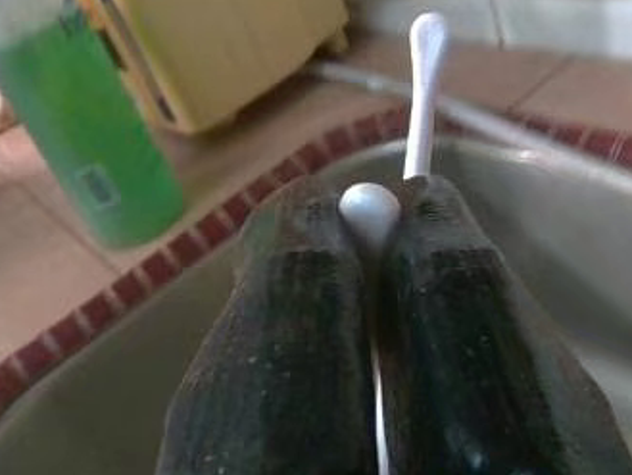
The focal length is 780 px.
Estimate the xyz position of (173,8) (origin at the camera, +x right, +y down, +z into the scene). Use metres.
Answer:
(-0.086, -0.138, 0.455)

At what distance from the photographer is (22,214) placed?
550 millimetres

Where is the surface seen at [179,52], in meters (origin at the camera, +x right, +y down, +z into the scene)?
(-0.083, -0.113, 0.463)

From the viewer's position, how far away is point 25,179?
60.2 cm

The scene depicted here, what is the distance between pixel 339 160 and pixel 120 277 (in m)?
0.144

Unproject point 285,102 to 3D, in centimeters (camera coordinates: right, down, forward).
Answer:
(-2.1, -9.3, 52.7)

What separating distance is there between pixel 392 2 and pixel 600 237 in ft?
0.790

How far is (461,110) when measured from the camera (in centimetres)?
42.4

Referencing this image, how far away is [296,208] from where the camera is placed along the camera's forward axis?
0.086m

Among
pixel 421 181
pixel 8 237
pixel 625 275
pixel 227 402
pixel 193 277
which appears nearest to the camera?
pixel 227 402

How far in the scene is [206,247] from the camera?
0.440 metres

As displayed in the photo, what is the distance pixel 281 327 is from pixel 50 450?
0.370 m

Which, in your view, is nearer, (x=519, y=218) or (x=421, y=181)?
(x=421, y=181)

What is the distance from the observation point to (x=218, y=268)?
1.454ft

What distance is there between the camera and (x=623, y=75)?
1.322 ft

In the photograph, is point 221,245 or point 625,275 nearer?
point 625,275

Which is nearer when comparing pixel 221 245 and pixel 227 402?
pixel 227 402

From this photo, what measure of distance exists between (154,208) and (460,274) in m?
0.388

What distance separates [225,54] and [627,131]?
0.808 feet

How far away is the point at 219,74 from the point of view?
48.4 centimetres

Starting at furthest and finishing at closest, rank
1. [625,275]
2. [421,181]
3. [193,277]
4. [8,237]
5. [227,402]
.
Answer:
[8,237] > [193,277] > [625,275] > [421,181] > [227,402]

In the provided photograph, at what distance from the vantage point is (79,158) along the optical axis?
16.38 inches
